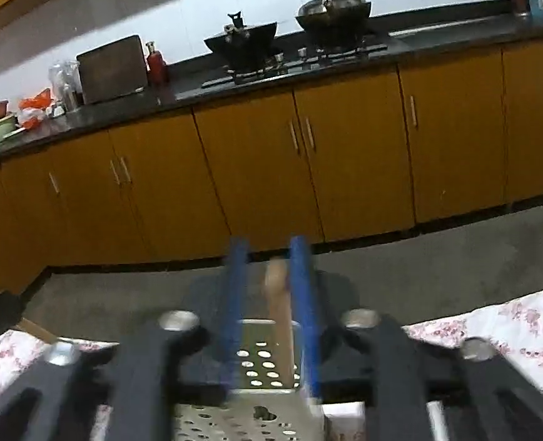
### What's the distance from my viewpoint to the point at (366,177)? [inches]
I'd estimate 55.4 in.

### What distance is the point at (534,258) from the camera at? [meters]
It's 1.177 m away.

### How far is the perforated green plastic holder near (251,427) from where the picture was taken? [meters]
It's 0.252 m away.

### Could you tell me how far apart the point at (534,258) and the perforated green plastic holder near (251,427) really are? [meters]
Estimated: 1.344 m.

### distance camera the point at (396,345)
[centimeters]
Roughly 7.5 cm from the viewpoint.

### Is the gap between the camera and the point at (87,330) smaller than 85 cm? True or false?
False.

